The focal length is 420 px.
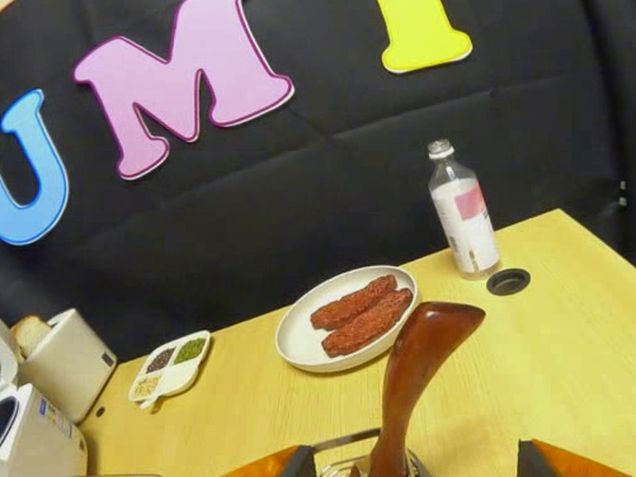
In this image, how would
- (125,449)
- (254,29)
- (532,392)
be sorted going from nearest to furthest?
1. (532,392)
2. (125,449)
3. (254,29)

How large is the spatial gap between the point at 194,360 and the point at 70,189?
46.3 cm

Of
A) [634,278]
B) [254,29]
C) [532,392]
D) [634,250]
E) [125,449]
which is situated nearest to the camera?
[532,392]

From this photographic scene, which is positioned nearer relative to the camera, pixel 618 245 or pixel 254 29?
pixel 254 29

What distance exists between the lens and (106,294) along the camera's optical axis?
779 mm

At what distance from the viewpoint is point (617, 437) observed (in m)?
0.193

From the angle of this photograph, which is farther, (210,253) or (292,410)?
(210,253)

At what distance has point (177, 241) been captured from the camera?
2.410 feet

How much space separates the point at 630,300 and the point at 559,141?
17.73 inches

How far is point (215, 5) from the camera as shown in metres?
0.578

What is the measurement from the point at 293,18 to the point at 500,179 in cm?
48.7

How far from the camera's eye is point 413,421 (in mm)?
312

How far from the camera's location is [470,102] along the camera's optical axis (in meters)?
0.619

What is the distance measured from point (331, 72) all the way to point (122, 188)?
44.0 centimetres

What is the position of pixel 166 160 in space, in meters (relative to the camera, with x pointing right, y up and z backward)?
(-0.275, 0.159, -0.681)

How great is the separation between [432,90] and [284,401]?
0.571 meters

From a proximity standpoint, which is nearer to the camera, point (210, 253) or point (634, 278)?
point (634, 278)

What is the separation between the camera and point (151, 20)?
586 mm

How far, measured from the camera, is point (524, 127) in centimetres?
62.8

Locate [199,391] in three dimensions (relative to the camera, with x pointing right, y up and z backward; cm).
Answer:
(-17.9, -23.8, -52.6)

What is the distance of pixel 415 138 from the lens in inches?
25.58

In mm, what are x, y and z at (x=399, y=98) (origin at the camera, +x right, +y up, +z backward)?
(123, 265, -626)

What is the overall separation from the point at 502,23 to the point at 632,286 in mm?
546
